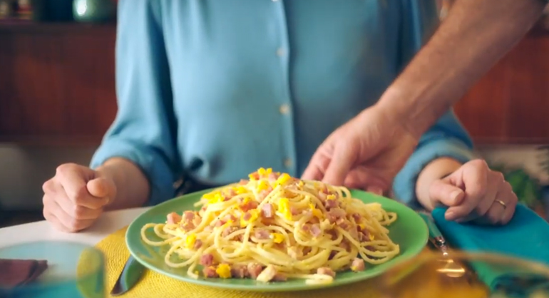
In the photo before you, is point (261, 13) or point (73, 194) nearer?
point (73, 194)

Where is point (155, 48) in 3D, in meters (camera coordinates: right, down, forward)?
(-0.22, -0.18, 1.01)

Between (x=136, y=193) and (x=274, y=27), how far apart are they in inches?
14.4

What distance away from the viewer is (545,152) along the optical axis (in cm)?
226

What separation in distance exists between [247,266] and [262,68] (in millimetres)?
516

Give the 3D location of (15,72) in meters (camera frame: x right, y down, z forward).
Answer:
(-0.99, -0.29, 2.13)

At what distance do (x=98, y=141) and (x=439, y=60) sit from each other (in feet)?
5.21

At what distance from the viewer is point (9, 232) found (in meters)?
0.67

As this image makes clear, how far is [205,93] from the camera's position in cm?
96

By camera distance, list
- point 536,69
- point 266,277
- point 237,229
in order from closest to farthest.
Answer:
1. point 266,277
2. point 237,229
3. point 536,69

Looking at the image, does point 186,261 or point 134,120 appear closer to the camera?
point 186,261

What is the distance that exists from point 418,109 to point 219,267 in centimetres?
50

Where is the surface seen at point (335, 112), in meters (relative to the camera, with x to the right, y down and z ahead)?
(0.11, -0.06, 0.96)

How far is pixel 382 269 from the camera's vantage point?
1.60ft

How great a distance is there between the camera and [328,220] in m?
0.58

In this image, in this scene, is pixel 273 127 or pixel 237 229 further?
pixel 273 127

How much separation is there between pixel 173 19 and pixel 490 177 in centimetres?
62

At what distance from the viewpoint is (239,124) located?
968 mm

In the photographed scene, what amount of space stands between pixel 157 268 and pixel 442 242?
30 cm

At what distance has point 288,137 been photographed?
968 mm

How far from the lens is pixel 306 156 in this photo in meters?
1.00

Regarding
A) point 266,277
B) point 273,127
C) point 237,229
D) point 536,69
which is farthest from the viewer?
point 536,69

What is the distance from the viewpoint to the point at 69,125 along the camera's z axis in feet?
7.11
